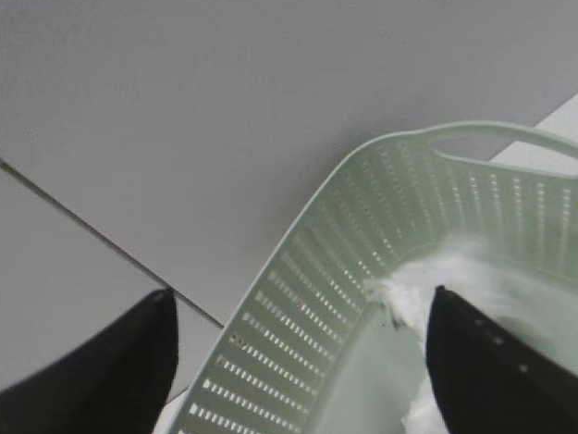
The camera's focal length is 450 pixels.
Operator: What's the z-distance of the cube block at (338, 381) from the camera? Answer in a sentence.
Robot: The camera can't see the cube block from here.
Operator: Does the point at (441, 213) appear closer to the camera than the point at (491, 346) in this picture?
Robot: No.
Operator: From the point at (29, 417), how far is the basket wall at (336, 300)? Tell me briefly.
Robot: Straight line: 22.0 centimeters.
Operator: Straight-line distance, the point at (158, 228) to the point at (282, 341)? Tell me briefly.
Robot: roughly 9.6 centimeters
